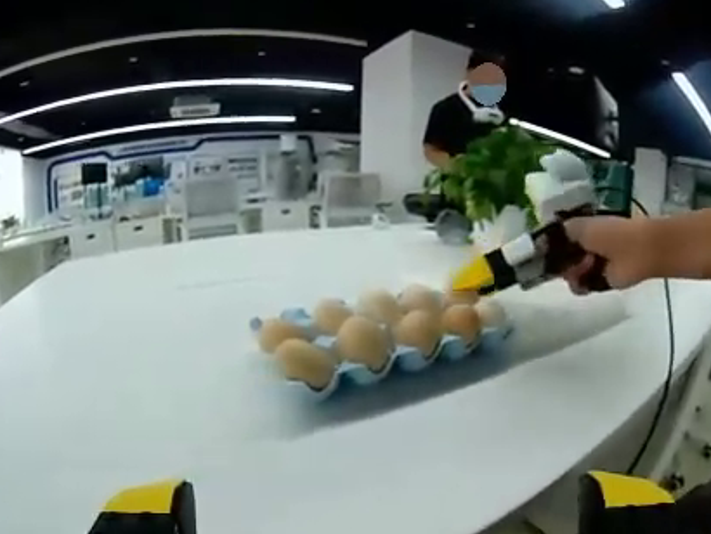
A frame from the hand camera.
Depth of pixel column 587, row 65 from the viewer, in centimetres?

337.3

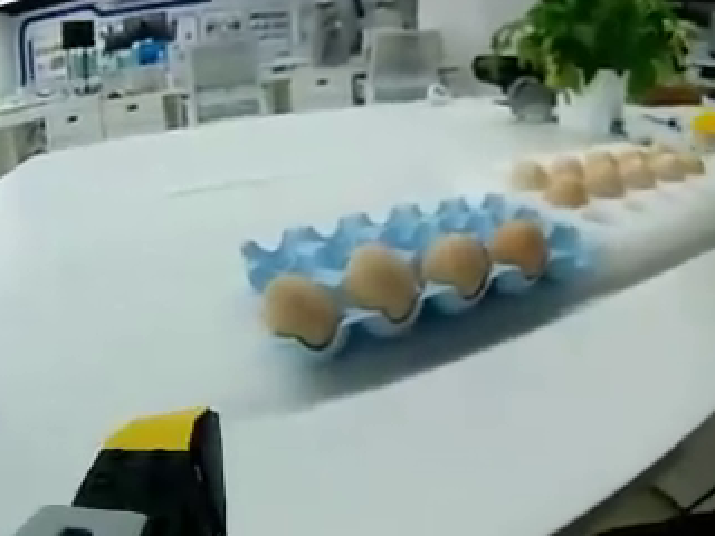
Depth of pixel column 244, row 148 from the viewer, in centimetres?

83.1

